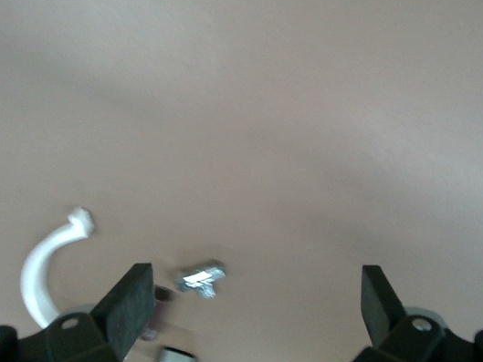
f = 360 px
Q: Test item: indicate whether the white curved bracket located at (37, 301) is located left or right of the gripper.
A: left
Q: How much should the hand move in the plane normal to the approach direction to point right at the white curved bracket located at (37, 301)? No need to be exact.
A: left 29 centimetres and down 15 centimetres
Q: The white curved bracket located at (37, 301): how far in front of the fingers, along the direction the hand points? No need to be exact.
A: 26 centimetres
